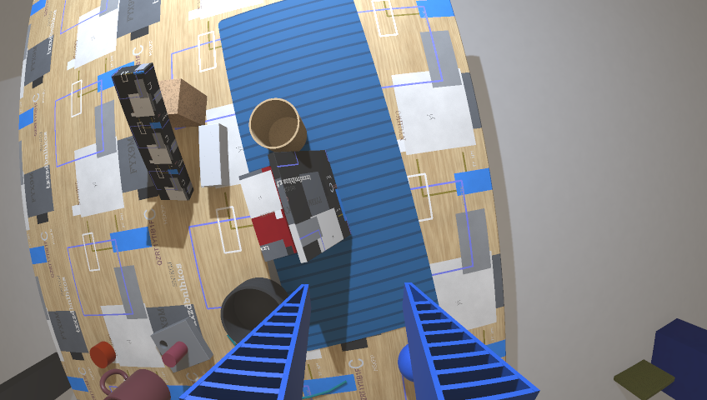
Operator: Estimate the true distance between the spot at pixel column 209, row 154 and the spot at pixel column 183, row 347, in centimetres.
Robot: 30.5 cm.
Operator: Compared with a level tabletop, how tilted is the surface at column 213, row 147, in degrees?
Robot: 0 deg.
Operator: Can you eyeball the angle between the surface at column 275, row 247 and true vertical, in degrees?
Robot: 90 deg.
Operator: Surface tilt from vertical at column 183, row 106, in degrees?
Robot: 0 deg.
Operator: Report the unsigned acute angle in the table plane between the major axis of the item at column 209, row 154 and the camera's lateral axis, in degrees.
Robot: 86 deg.
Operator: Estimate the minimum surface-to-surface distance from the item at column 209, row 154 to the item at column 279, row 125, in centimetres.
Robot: 6.2 cm.
